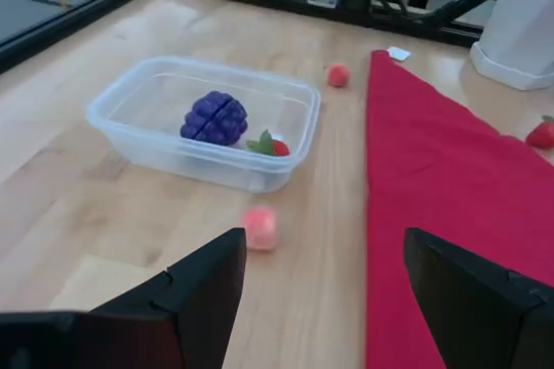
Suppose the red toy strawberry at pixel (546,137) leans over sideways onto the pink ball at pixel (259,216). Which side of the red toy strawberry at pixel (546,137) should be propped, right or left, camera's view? left
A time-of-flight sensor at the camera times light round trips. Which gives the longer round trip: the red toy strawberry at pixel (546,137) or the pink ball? the red toy strawberry
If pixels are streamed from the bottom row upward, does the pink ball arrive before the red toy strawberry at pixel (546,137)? yes
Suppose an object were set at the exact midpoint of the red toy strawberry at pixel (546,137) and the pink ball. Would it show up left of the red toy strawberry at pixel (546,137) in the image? yes
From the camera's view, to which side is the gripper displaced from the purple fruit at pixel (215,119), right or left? right
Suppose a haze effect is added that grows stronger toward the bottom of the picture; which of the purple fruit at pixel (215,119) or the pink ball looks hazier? the pink ball
